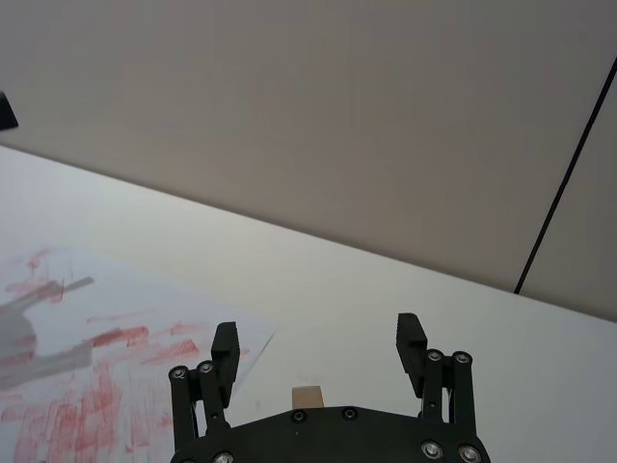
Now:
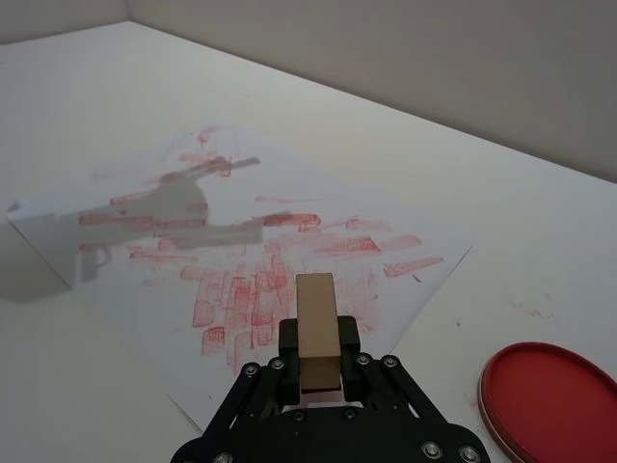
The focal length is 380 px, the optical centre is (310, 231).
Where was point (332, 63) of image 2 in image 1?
[165, 172]
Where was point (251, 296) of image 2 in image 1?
[76, 421]
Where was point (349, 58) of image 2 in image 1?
[179, 168]
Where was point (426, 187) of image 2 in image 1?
[242, 283]
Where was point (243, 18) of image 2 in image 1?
[77, 133]
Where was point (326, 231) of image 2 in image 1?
[152, 341]
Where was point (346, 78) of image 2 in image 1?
[180, 184]
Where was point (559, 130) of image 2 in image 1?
[345, 219]
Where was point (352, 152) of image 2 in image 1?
[181, 259]
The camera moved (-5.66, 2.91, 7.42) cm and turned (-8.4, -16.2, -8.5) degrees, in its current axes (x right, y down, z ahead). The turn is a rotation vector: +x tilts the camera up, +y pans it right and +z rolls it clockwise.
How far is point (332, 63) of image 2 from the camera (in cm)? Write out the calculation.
Same point in image 1: (165, 172)
Lens distortion: small
With the camera's turn undone = (165, 172) rotated by (8.4, 16.2, 8.5) degrees = (290, 106)
Parallax in y = 106 - 63 = 43 px
Pixels from centre = 106 - 231 = -125 px
Depth = (focal length × move down - pixels from centre × move ahead) / parallax = (380 × 2.91 - (-125) × 7.42) / 43 = (1105.8 - (-927.5)) / 43 = 2033.3 / 43 = 47.3 cm
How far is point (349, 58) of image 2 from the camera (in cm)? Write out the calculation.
Same point in image 1: (179, 168)
Lens distortion: small
With the camera's turn undone = (179, 168) rotated by (8.4, 16.2, 8.5) degrees = (303, 103)
Parallax in x = 303 - 349 = -46 px
Pixels from centre = 303 - 310 = -7 px
Depth = (focal length × move right - pixels from centre × move ahead) / parallax = (380 × (-5.66) - (-7) × 7.42) / (-46) = (-2150.8 - (-51.94)) / (-46) = -2098.86 / (-46) = 45.6 cm
